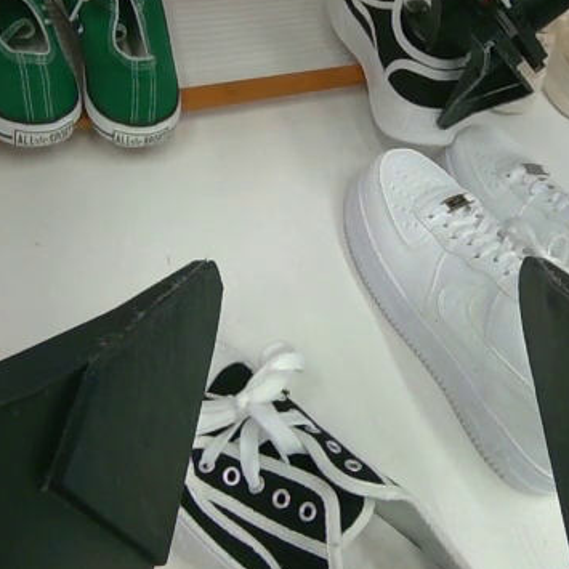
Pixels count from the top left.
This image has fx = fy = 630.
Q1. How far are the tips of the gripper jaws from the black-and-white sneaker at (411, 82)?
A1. roughly 15.8 inches

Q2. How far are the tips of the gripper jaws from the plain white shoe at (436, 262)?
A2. roughly 11.6 inches

